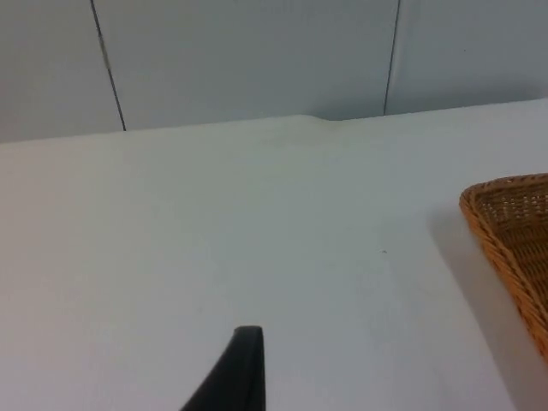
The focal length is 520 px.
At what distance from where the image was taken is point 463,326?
1.659ft

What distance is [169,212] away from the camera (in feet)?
2.09

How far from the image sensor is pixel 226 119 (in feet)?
2.61

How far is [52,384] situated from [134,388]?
0.07 meters

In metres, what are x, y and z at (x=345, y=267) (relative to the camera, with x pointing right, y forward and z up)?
(0.073, 0.565, -0.057)

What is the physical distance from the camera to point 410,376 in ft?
1.53

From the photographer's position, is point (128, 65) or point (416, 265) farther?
point (128, 65)

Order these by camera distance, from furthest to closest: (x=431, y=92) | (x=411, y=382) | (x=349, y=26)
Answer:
(x=431, y=92), (x=349, y=26), (x=411, y=382)

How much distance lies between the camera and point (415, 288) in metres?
0.54

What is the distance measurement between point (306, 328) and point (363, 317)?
0.190ft

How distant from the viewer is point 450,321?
20.09 inches

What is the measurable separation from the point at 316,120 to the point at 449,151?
0.20 meters

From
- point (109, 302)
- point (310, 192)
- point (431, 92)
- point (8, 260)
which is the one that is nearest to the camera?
point (109, 302)

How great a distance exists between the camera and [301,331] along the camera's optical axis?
19.79 inches

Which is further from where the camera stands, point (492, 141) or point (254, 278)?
point (492, 141)

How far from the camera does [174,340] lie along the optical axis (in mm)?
497

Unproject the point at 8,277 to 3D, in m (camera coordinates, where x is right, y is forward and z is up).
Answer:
(-0.284, 0.560, -0.067)

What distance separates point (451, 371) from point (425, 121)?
428 millimetres

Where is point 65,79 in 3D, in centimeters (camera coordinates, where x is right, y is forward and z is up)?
(-28.5, 71.2, 18.2)

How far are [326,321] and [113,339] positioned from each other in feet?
0.67

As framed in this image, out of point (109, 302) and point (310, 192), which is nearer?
point (109, 302)

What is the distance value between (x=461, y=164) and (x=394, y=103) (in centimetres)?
17.8

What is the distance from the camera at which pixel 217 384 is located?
93mm
